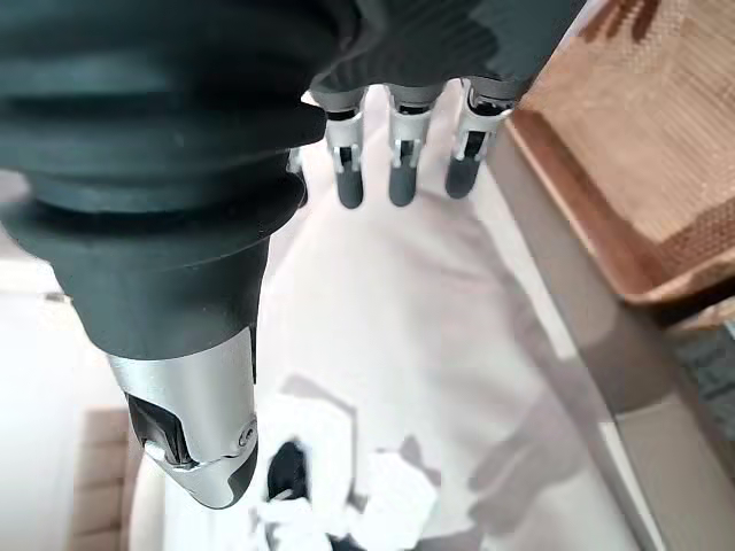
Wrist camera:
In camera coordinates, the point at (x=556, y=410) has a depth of 423 mm.
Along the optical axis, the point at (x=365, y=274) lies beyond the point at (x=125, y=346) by 476 mm.
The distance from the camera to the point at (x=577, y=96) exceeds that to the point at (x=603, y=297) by 132 mm.
